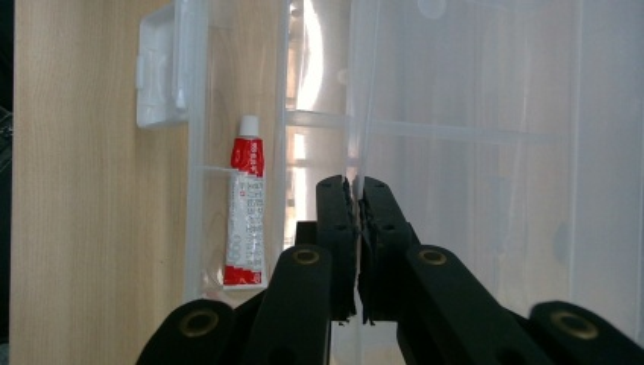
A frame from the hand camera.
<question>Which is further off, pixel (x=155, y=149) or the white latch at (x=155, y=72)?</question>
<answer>Pixel (x=155, y=149)</answer>
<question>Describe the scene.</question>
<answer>A clear plastic container with several compartments sits on a light wood-grain surface. A tube lies in a narrow compartment on the left. A black two-fingered gripper reaches in from the bottom of the view.</answer>
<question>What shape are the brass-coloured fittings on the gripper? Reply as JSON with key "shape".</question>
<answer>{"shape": "round"}</answer>
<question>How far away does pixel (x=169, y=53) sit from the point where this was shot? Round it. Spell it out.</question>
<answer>Twenty centimetres</answer>
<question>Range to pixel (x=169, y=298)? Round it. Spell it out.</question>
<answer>Twenty-five centimetres</answer>
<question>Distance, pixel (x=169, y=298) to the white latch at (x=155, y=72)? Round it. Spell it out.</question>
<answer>Sixteen centimetres</answer>
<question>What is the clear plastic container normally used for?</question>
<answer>Storing and sorting small items</answer>
